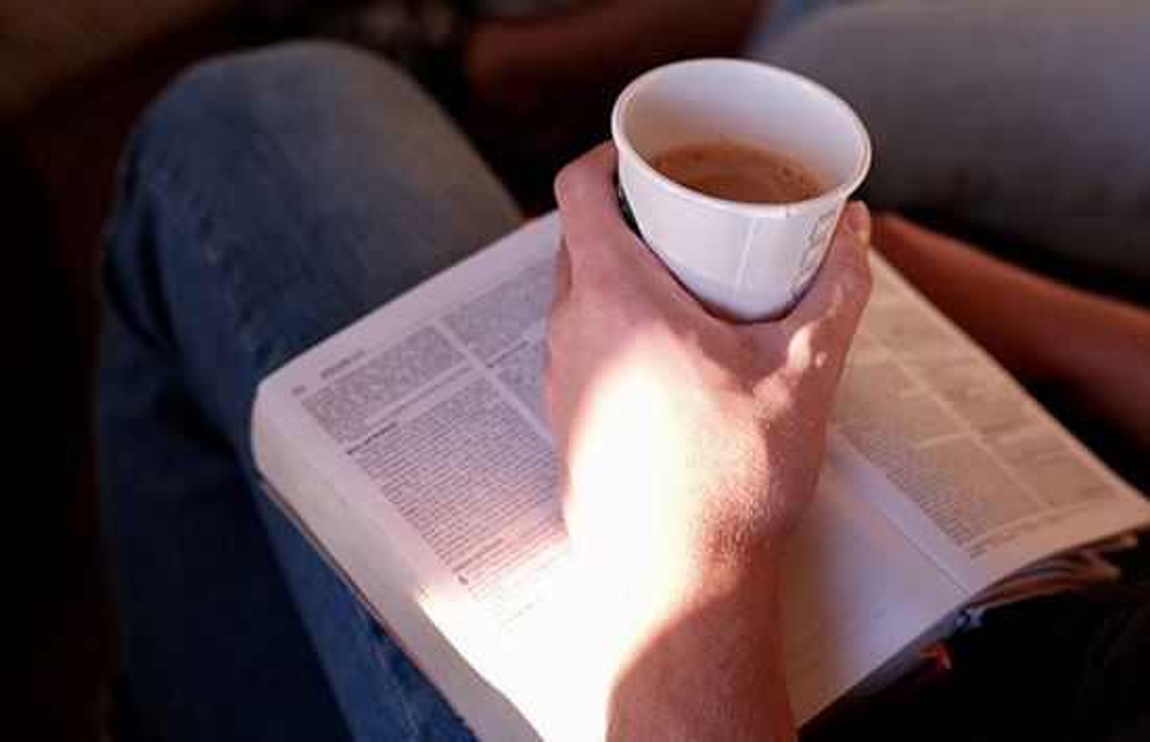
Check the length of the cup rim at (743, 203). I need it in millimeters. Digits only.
76
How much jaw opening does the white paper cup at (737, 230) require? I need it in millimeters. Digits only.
79
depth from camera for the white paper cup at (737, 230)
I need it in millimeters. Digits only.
363
